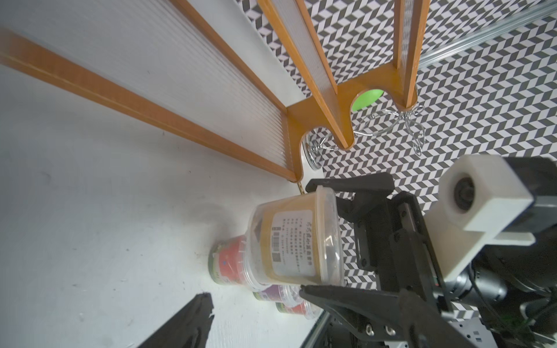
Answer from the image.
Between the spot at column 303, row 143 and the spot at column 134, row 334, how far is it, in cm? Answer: 57.8
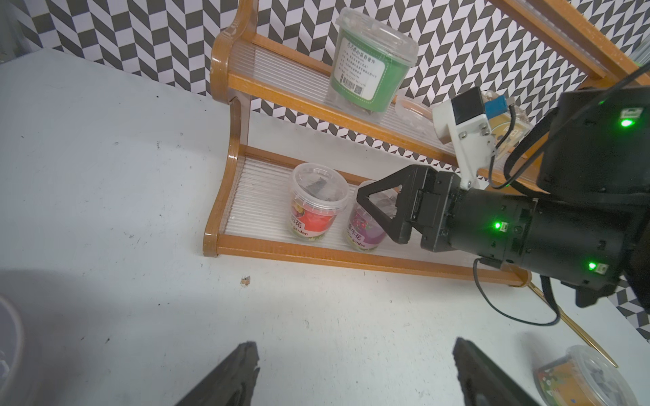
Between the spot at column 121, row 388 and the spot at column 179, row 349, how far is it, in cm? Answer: 3.6
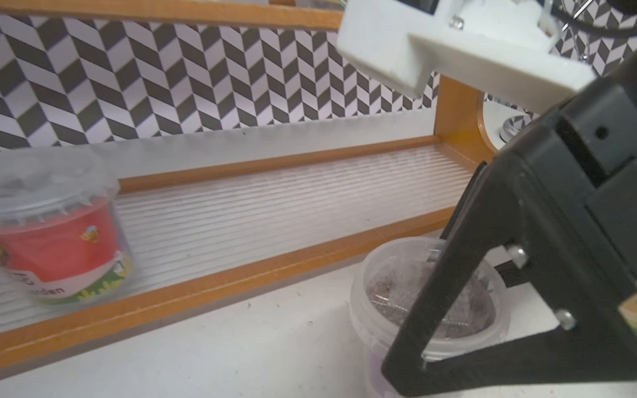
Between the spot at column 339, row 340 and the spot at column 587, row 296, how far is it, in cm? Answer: 16.1
